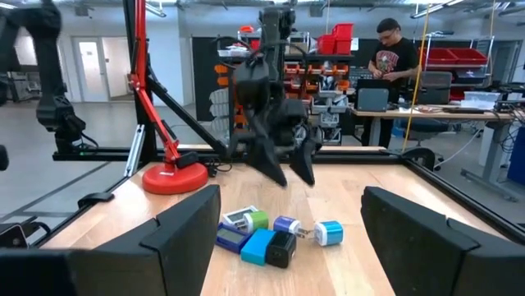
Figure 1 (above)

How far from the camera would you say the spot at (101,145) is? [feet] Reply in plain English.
Depth: 2.6 ft.
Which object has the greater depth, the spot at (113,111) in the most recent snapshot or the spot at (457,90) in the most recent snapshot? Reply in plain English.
The spot at (113,111) in the most recent snapshot, I'd say.
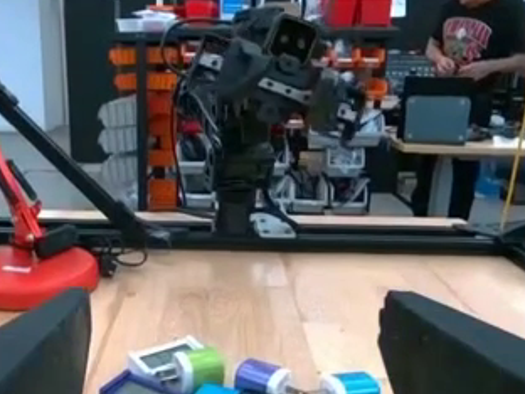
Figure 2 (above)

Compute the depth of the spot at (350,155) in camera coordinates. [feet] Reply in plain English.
The depth is 8.0 ft.
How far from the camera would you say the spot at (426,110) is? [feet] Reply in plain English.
Somewhere near 7.8 ft.
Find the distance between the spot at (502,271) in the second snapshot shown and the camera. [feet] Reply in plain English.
The depth is 2.4 ft.
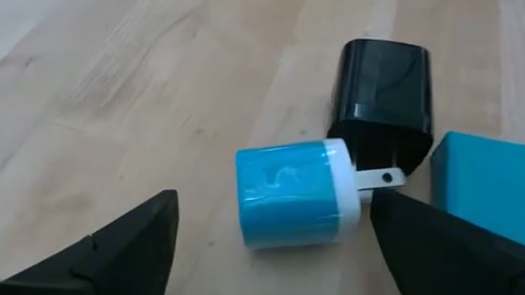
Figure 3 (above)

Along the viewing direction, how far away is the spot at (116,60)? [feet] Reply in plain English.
Its depth is about 0.6 ft.
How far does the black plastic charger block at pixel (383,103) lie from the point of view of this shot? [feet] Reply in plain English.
It's roughly 0.4 ft from the lens.
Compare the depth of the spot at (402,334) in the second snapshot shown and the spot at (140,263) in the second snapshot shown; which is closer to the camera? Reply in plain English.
That's the spot at (402,334) in the second snapshot shown.
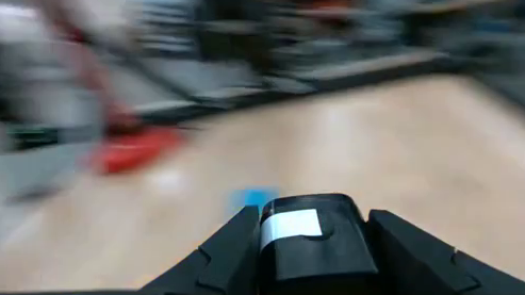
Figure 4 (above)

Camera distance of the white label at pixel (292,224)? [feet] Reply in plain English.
I'd say 0.3 ft.
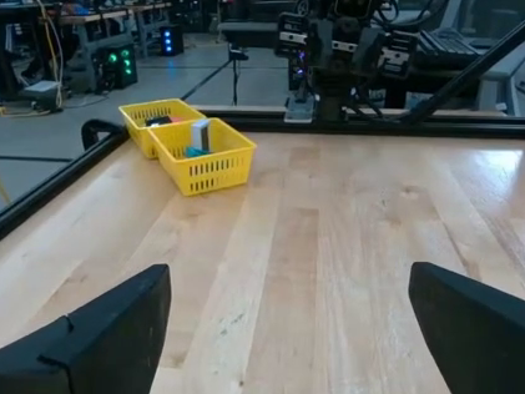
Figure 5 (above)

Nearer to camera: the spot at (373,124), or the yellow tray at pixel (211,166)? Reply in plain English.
The yellow tray at pixel (211,166).
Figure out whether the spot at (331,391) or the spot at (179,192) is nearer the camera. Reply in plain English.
The closer one is the spot at (331,391).
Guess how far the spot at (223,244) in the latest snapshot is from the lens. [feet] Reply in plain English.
Estimated at 1.4 ft.
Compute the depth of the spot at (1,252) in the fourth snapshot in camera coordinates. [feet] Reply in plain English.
1.4 ft.
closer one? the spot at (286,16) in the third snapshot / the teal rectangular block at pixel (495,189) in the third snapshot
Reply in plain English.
Should be the teal rectangular block at pixel (495,189) in the third snapshot.
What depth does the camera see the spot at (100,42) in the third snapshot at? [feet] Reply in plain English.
0.6 ft or so.
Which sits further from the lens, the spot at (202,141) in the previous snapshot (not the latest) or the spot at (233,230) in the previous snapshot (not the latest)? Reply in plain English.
Looks like the spot at (202,141) in the previous snapshot (not the latest).
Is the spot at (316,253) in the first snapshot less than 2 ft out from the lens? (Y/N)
Y
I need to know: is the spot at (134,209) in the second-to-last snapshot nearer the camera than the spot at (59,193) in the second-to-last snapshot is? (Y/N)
Y
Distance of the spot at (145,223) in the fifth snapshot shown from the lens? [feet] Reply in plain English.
I'd say 1.5 ft.
